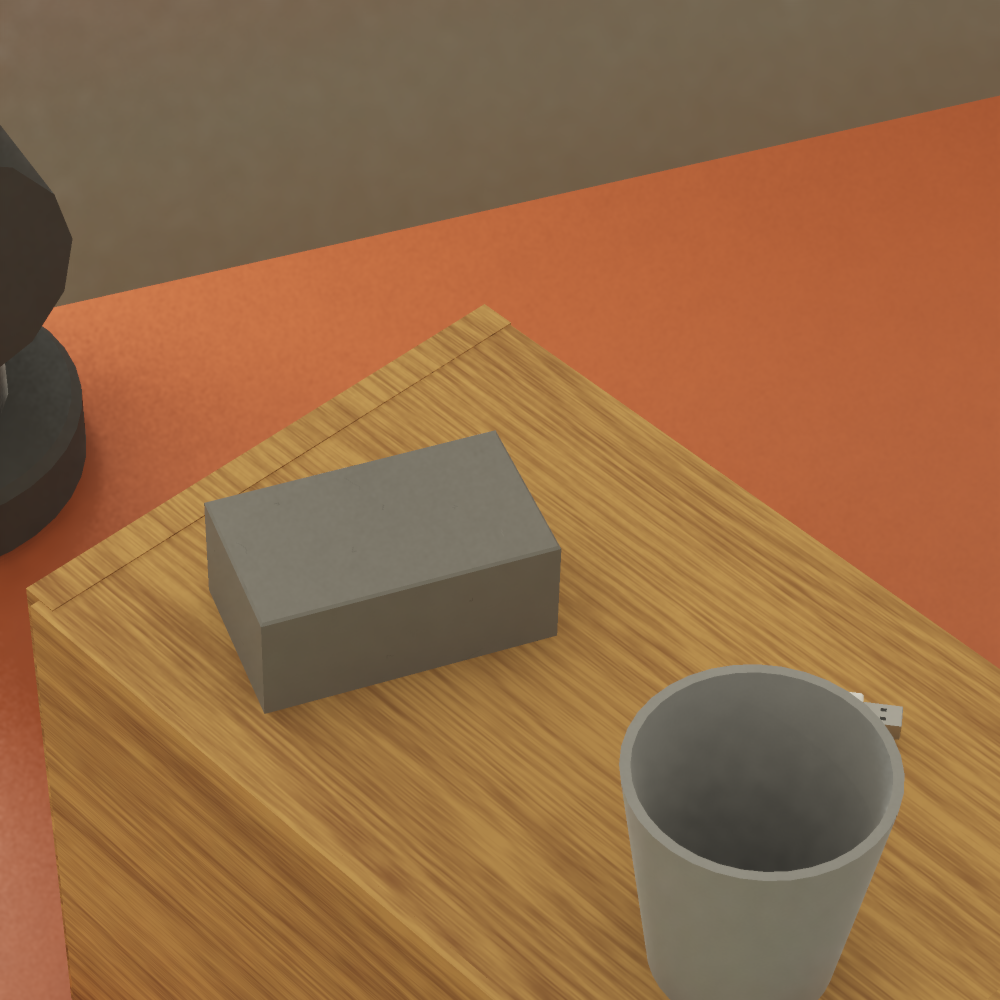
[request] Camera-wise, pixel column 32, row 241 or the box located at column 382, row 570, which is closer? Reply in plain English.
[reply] The box located at column 382, row 570 is closer to the camera.
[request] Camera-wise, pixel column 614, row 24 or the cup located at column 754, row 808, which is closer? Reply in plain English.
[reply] The cup located at column 754, row 808 is closer to the camera.
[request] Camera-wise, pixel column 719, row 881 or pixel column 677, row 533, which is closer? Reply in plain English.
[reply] Pixel column 719, row 881 is closer to the camera.
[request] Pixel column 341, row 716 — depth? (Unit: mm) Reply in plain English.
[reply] About 1008 millimetres.
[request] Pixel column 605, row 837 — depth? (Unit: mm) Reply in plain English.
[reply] It's 977 millimetres away.
